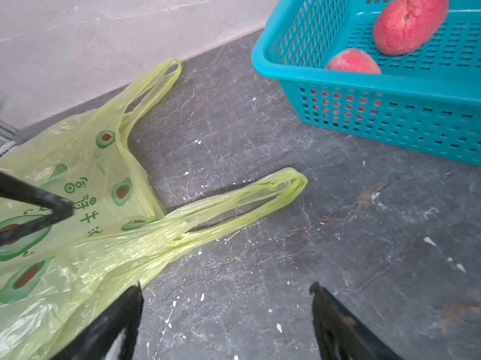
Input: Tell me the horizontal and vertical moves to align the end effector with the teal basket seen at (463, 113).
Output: right 15.7 centimetres and up 6.5 centimetres
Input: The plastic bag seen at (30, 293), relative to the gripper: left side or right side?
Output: left
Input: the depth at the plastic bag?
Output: 20.3 centimetres
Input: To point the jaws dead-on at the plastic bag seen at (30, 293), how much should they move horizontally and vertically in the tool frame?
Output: left 20.1 centimetres and down 9.8 centimetres
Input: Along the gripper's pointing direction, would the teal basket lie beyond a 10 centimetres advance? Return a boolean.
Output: false
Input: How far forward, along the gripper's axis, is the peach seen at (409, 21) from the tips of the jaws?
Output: 21.4 centimetres
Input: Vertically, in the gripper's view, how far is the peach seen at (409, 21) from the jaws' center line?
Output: up 13.5 centimetres
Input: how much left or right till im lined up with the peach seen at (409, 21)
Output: right 19.8 centimetres
